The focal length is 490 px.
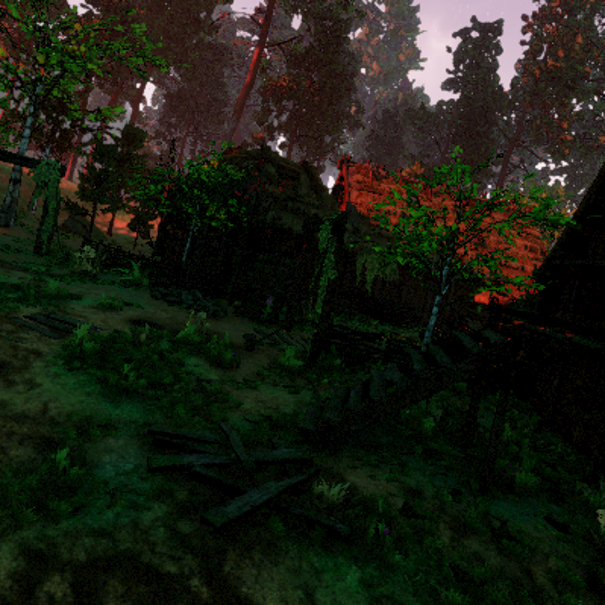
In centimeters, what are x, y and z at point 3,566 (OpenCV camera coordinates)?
(-219, 190, 393)

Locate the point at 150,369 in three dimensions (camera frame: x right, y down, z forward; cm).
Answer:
(-250, 104, 833)

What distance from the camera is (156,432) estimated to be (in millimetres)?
6142

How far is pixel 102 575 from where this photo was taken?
408cm

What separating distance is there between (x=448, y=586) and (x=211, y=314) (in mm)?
10905

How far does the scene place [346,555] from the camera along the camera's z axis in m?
4.94

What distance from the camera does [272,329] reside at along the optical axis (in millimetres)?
15063

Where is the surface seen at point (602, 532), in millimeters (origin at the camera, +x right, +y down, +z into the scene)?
(3536, 2654, 6017)

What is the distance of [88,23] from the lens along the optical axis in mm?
47903

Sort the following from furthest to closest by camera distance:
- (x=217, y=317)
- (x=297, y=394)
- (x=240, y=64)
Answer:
(x=240, y=64)
(x=217, y=317)
(x=297, y=394)

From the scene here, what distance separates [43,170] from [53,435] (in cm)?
1579

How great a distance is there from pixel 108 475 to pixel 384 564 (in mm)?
2903

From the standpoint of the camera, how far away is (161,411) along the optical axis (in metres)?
7.19

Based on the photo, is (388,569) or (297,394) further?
(297,394)

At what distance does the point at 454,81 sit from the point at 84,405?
69.5 m

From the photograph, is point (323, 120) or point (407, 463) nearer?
point (407, 463)

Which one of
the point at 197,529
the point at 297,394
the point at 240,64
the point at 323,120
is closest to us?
the point at 197,529

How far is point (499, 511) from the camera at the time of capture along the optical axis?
6.34 meters

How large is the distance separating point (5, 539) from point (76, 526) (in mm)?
528

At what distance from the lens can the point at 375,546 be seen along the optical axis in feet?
16.5

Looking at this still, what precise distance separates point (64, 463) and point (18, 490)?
1.35ft

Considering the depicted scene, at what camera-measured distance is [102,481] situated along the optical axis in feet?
17.1
